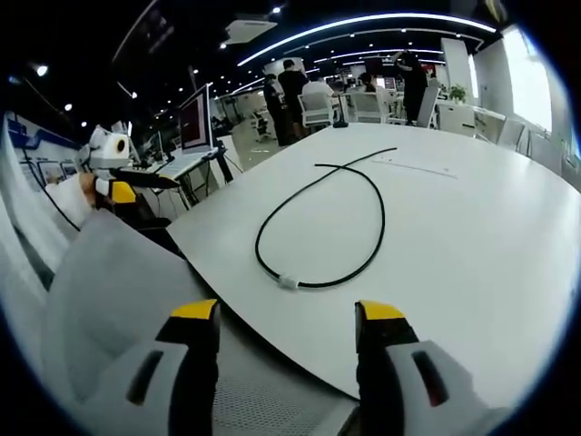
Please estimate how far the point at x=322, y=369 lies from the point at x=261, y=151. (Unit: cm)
around 386.3 centimetres
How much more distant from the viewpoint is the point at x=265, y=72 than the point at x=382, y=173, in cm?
around 432.2 centimetres
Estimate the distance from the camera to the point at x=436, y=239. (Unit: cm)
around 26.7 centimetres
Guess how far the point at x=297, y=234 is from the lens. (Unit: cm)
around 37.5 centimetres
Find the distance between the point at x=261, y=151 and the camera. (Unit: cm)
around 366.2 centimetres
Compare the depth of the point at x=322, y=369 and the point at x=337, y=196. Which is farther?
the point at x=337, y=196
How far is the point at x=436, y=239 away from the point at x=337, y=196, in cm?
around 25.0 centimetres
